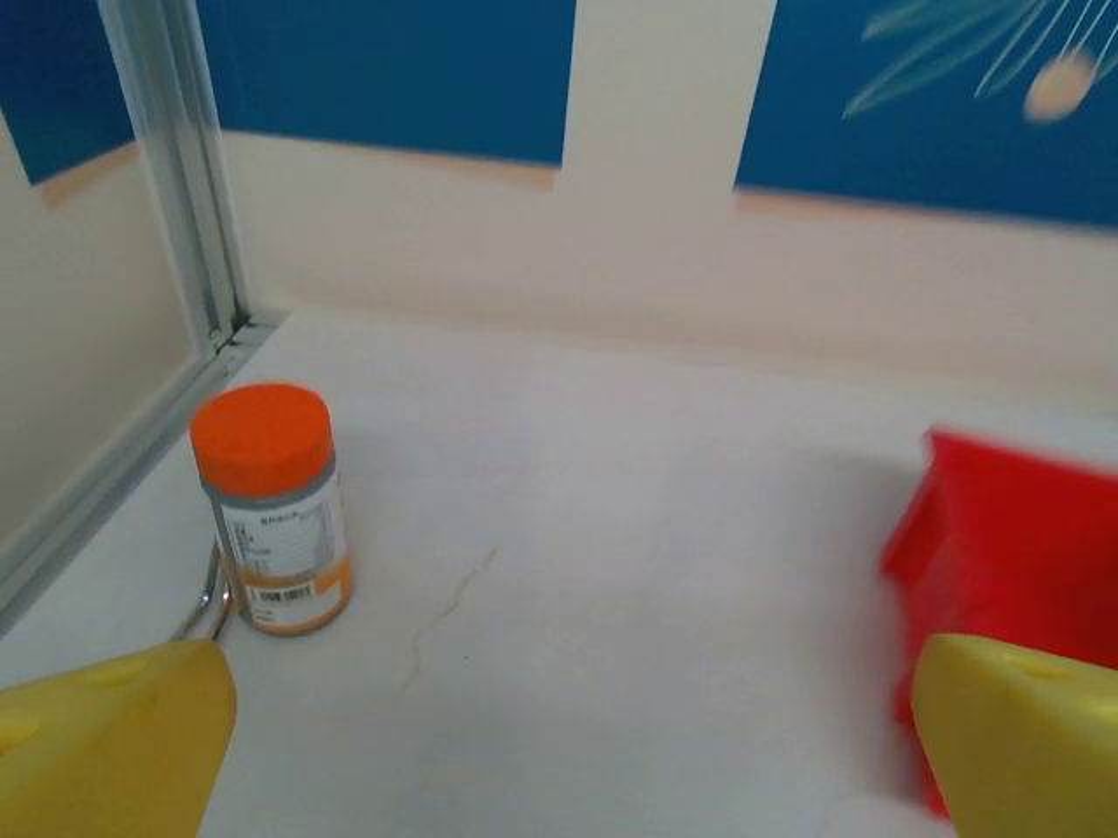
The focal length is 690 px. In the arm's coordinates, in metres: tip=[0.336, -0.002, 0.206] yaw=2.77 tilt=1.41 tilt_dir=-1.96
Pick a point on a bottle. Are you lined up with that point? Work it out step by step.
Bottle: pixel (271, 507)
Where the gripper would land if it went straight down: below the image
Offset right in the image ≈ -0.104 m
Offset up in the image ≈ 0.143 m
Image right, in the arm's axes = (cos(yaw), sin(yaw)) = (cos(2.77), sin(2.77)) = (-0.932, 0.363)
Image up, in the arm's axes = (-sin(yaw), cos(yaw)) = (-0.363, -0.932)
Move = offset right × image right + offset up × image up = -0.104 × (-0.932, 0.363) + 0.143 × (-0.363, -0.932) = (0.045, -0.171) m
Target = tip + move = (0.336, -0.002) + (0.045, -0.171) = (0.381, -0.173) m
Distance to move = √(0.045² + (-0.171)²) = 0.177 m
Lined up (within 0.02 m)? 0.177 ≥ 0.02, so no
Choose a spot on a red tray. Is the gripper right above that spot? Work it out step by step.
Red tray: pixel (1014, 543)
Where the gripper would land if it went straight down: below the image
Offset right in the image ≈ 0.263 m
Offset up in the image ≈ 0.208 m
Image right, in the arm's axes = (cos(yaw), sin(yaw)) = (cos(2.77), sin(2.77)) = (-0.932, 0.363)
Image up, in the arm's axes = (-sin(yaw), cos(yaw)) = (-0.363, -0.932)
Move = offset right × image right + offset up × image up = 0.263 × (-0.932, 0.363) + 0.208 × (-0.363, -0.932) = (-0.321, -0.098) m
Target = tip + move = (0.336, -0.002) + (-0.321, -0.098) = (0.015, -0.100) m
Distance to move = √((-0.321)² + (-0.098)²) = 0.336 m
Lined up (within 0.02 m)? 0.336 ≥ 0.02, so no
